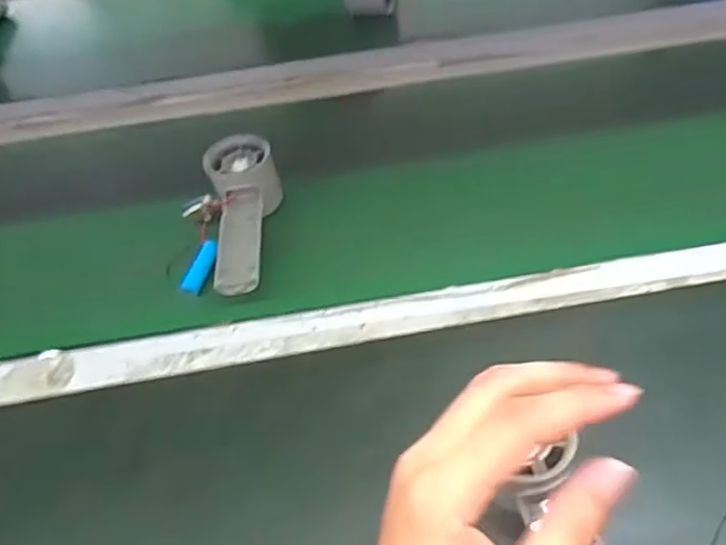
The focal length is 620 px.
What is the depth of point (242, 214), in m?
0.496
